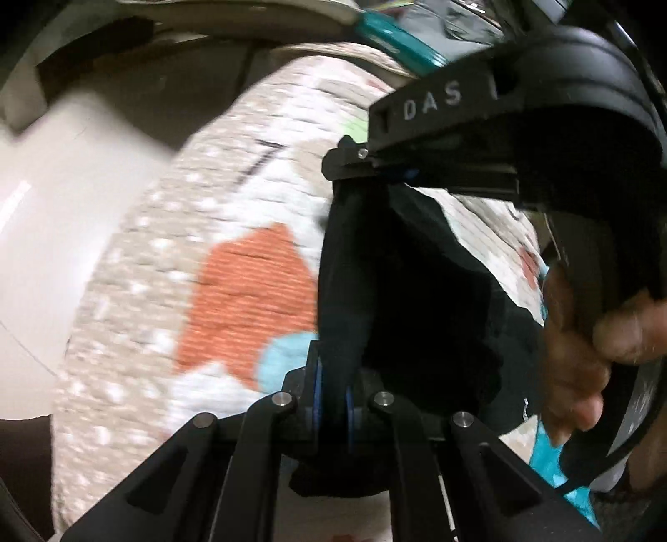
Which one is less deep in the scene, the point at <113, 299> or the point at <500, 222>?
The point at <113, 299>.
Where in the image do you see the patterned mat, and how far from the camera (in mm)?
<234, 284>, 134mm
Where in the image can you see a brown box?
I can't spot any brown box.
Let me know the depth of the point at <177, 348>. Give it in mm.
Depth: 110mm.
